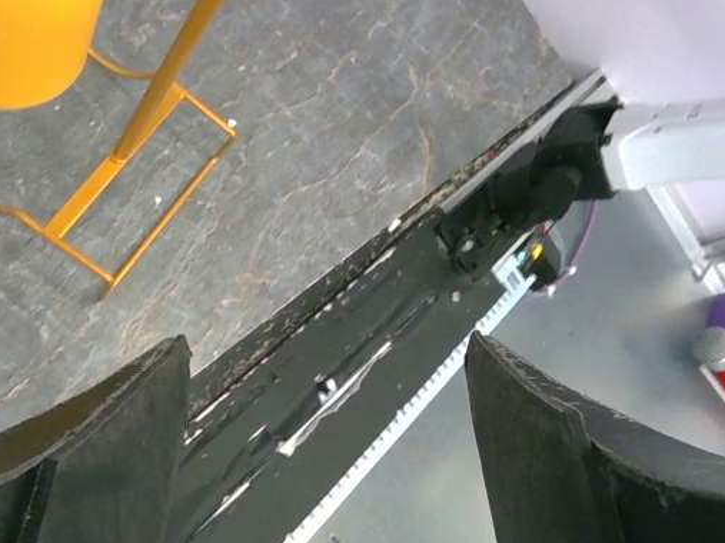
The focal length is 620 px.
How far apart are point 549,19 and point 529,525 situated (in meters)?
0.820

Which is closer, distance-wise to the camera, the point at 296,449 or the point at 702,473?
the point at 702,473

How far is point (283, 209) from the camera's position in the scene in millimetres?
525

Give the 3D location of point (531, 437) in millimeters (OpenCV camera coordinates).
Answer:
(28, 28, 103)

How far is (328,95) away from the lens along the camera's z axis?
58.0 centimetres

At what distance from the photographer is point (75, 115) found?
0.447 m

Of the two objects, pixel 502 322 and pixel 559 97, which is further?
pixel 559 97

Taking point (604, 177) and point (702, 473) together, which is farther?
point (604, 177)

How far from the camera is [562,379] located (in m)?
0.657

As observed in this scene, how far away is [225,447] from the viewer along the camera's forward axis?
17.70 inches

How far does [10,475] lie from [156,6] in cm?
51.4

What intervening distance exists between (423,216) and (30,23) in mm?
433

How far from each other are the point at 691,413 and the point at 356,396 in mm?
479

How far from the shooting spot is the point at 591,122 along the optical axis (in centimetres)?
54.4

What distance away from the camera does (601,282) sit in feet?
2.401

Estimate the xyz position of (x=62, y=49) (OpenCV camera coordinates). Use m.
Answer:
(-0.118, -0.087, 0.238)

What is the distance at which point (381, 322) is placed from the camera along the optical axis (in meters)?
0.550

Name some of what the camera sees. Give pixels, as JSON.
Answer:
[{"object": "wine glass rack", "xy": [159, 73]}]
